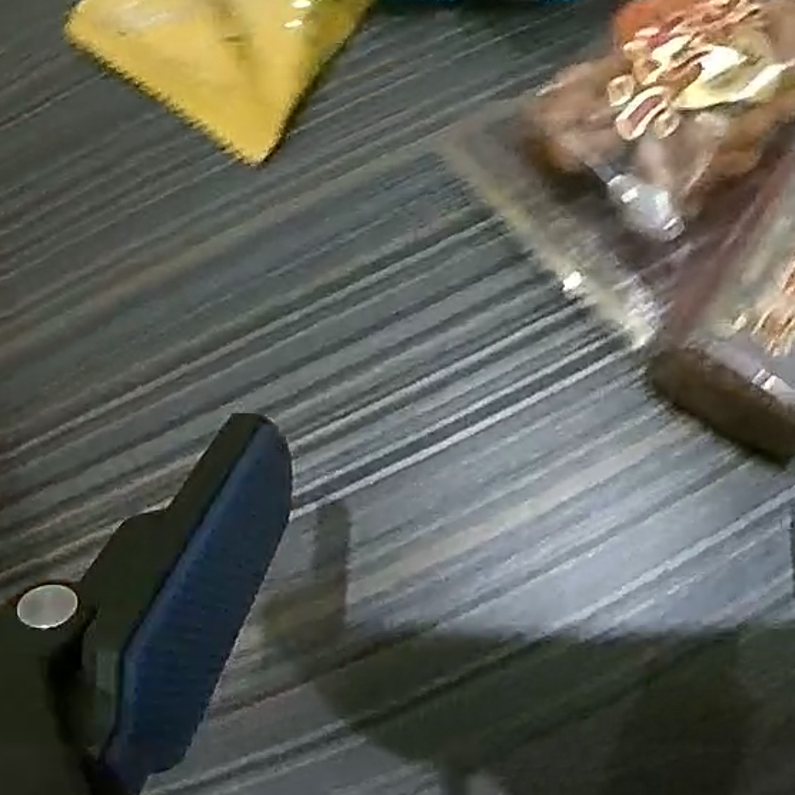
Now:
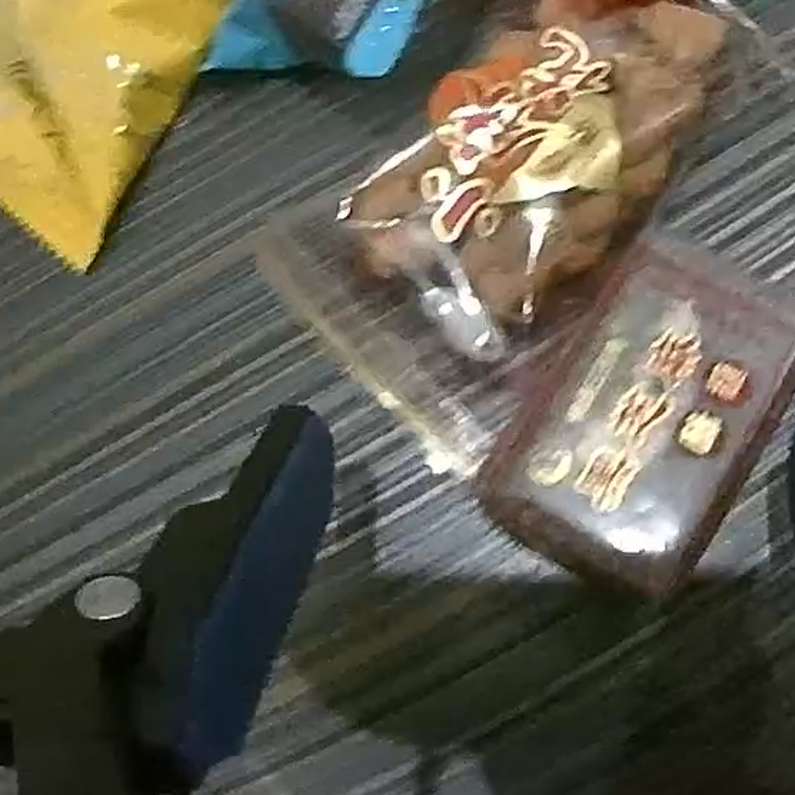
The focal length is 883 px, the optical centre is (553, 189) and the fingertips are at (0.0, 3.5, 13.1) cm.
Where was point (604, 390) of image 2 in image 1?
[774, 258]
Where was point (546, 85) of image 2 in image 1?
[715, 17]
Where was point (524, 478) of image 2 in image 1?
[706, 328]
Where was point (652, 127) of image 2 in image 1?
out of view
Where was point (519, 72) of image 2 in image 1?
[692, 5]
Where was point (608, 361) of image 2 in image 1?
[776, 235]
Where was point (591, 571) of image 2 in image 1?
[755, 415]
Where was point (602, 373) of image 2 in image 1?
[772, 245]
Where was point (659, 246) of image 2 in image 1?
out of view
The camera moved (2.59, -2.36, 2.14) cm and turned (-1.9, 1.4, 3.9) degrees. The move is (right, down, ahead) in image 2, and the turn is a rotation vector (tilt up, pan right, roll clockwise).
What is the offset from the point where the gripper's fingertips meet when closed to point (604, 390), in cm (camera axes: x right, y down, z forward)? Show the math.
Same point in image 1: (774, 258)
Lens distortion: small
With the camera's turn undone = (774, 258) rotated by (1.9, -1.4, -3.9) degrees = (754, 214)
Disparity in y = 214 - 390 = -176 px
Pixels from centre = 214 - 189 = 25 px
Depth = (focal length · move down - pixels from centre · move ahead) / disparity = (883 · (-2.36) - 25 · 2.14) / (-176) = (-2083.88 - 53.5) / (-176) = -2137.38 / (-176) = 12.1 cm
Right of the camera = (x - centre x) · depth / focal length = (604 - 553) · 12.1 / 883 = 0.7 cm
Down from the camera = (y - centre y) · depth / focal length = (390 - 189) · 12.1 / 883 = 2.8 cm
From the fingertips = (right, down, depth) - fingertips = (0.7, 2.8, 12.1) - (0.0, 3.5, 13.1) = (0.7, -0.7, -1.0) cm
Is that point where the fingertips would close? yes
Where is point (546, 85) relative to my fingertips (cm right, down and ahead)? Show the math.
Same point in image 1: (715, 17)
Lens distortion: small
With the camera's turn undone = (715, 17) rotated by (1.9, -1.4, -3.9) degrees = (681, -23)
Disparity in x = 681 - 546 = 135 px
Pixels from centre = 681 - 553 = 128 px
Depth = (focal length · move right - pixels from centre · move ahead) / disparity = (883 · 2.59 - 128 · 2.14) / 135 = (2286.97 - 273.92) / 135 = 2013.05 / 135 = 14.9 cm
Right of the camera = (x - centre x) · depth / focal length = (546 - 553) · 14.9 / 883 = -0.1 cm
Down from the camera = (y - centre y) · depth / focal length = (85 - 189) · 14.9 / 883 = -1.8 cm
From the fingertips = (right, down, depth) - fingertips = (-0.1, -1.8, 14.9) - (0.0, 3.5, 13.1) = (-0.1, -5.3, 1.8) cm
Is that point where the fingertips would close? no
